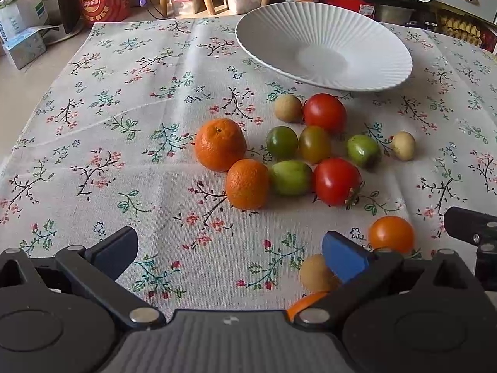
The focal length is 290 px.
Determine whether the orange located at [248, 175] is narrower than 2.4 inches. Answer yes or no. -> yes
Tell me how far into the scene the small tan fruit located at [289, 107] sits, measured from the camera. No need to be exact. Tell me briefly. -> It's 10 inches away.
i need the depth for the white ribbed plate located at [316, 44]
No need to be exact. Tell me briefly. -> The depth is 13 inches.
Give me the range from the camera to the orange located at [248, 175]. No need to be exact. Tell me briefly. -> The camera is 8 inches from the orange located at [248, 175].
